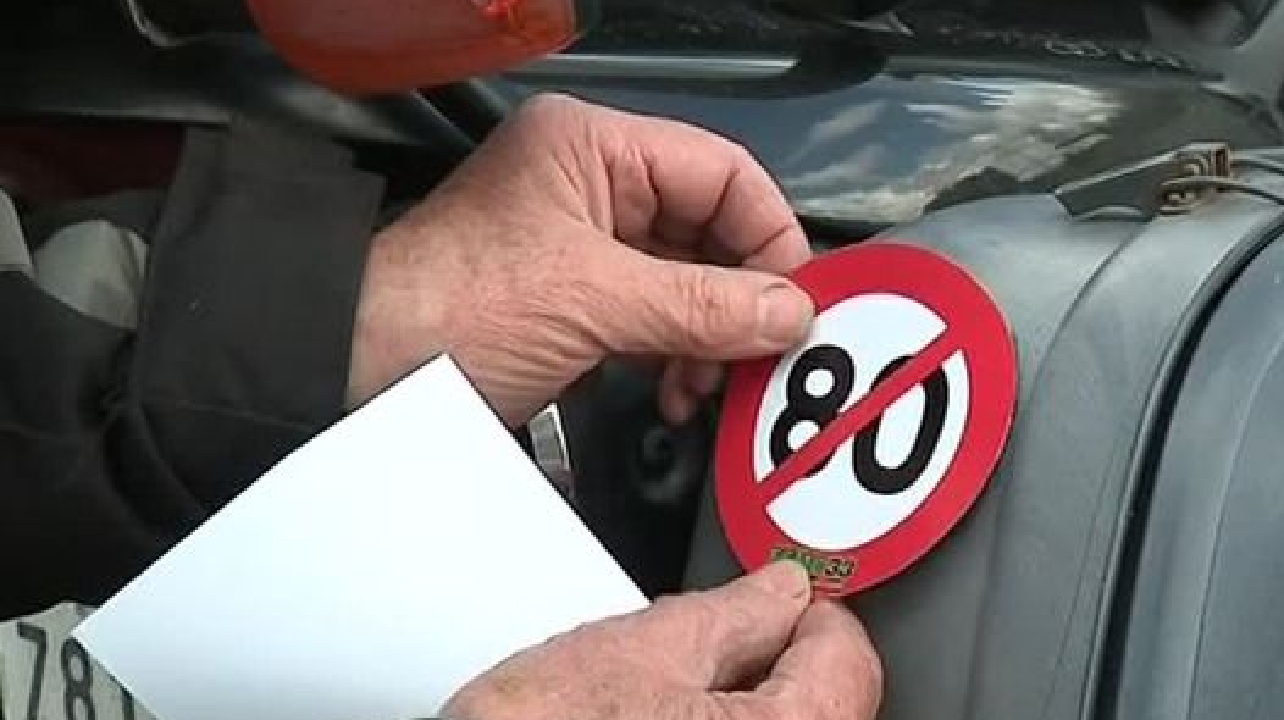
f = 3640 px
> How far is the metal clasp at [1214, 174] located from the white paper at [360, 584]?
255 millimetres
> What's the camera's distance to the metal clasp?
981 millimetres
